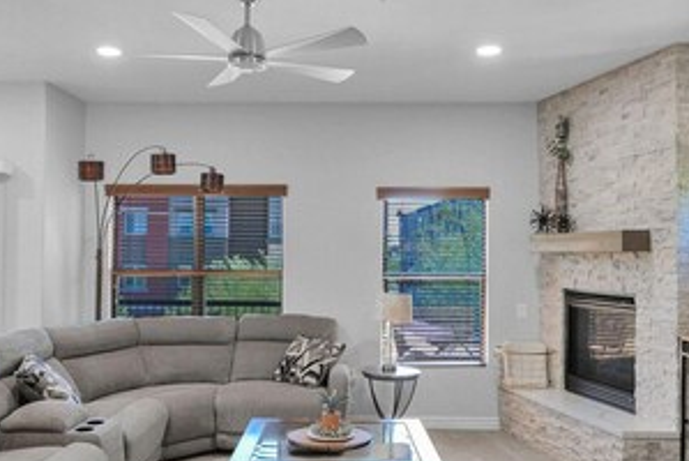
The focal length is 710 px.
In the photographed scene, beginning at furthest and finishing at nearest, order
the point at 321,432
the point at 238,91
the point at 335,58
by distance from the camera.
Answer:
the point at 238,91, the point at 335,58, the point at 321,432

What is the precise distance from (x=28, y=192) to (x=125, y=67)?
4.34ft

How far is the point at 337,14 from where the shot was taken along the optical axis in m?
4.03

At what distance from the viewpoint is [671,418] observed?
4638 mm

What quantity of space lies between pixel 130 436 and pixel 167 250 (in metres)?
2.47

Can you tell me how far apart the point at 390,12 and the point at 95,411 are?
3077 mm

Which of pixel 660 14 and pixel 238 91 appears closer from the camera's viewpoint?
pixel 660 14

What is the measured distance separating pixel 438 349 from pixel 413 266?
30.5 inches

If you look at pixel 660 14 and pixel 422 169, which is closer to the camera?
pixel 660 14

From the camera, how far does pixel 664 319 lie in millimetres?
4704

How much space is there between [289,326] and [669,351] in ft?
9.51

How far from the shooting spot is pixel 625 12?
4015 mm

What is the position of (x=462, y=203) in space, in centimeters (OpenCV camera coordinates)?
(106, -23, 639)

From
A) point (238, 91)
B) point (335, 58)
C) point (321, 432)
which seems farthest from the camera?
point (238, 91)

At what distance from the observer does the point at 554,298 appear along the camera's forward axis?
607 centimetres

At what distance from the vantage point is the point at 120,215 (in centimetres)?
645

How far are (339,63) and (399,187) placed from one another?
1596 mm

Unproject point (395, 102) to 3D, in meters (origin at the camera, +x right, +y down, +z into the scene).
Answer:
(0.45, -1.12, 6.31)

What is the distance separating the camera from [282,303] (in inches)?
252

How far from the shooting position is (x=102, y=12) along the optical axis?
4.04 meters

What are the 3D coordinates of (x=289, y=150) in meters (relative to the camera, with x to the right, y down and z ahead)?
(-0.49, -0.71, 6.37)

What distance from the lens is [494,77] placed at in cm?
544
